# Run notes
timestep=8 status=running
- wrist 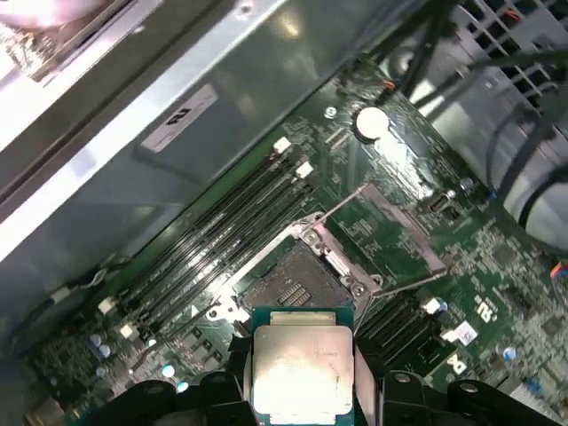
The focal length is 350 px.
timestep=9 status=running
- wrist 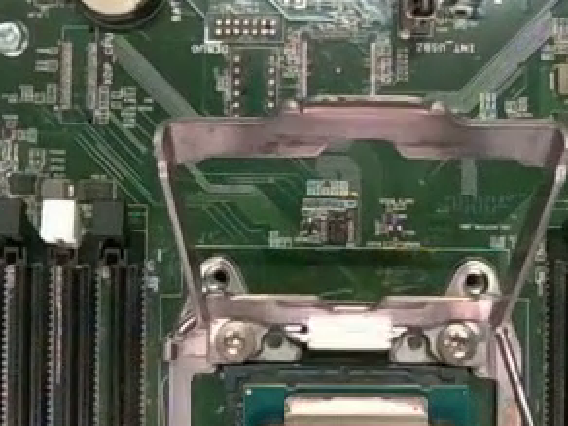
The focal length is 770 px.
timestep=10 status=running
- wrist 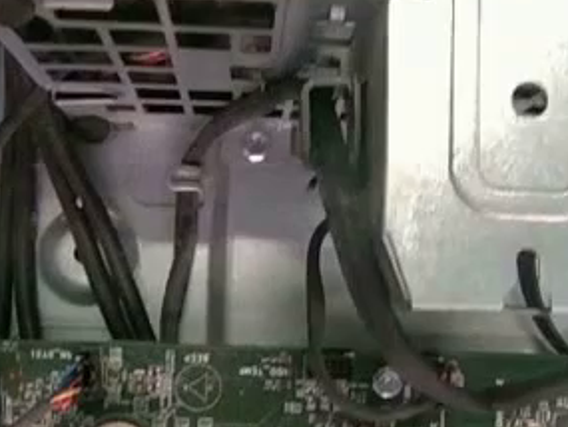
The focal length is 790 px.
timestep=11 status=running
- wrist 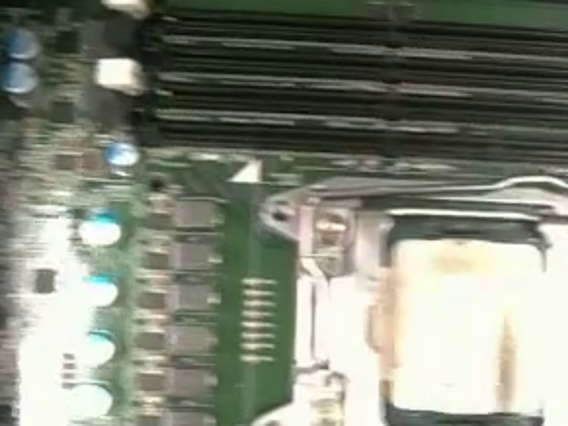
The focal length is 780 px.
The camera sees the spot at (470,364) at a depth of 19.3 centimeters.
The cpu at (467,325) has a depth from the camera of 19.5 centimeters.
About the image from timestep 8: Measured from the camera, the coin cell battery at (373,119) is 22.6 centimeters away.
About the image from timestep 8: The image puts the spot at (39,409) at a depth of 21.0 centimeters.
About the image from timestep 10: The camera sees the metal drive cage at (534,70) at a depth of 13.8 centimeters.
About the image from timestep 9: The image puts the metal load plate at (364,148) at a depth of 16.9 centimeters.
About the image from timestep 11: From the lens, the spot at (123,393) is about 19.6 centimeters away.
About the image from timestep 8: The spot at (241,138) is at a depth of 19.8 centimeters.
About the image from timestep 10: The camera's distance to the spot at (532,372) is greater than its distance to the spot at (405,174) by 7.9 centimeters.
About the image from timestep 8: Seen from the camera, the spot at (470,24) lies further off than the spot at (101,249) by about 4.9 centimeters.
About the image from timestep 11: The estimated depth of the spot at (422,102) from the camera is 20.9 centimeters.
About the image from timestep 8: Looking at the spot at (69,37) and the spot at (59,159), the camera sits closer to the spot at (59,159).
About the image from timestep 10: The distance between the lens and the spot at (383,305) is 14.5 centimeters.
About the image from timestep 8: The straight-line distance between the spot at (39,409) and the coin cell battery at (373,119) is 27.2 centimeters.
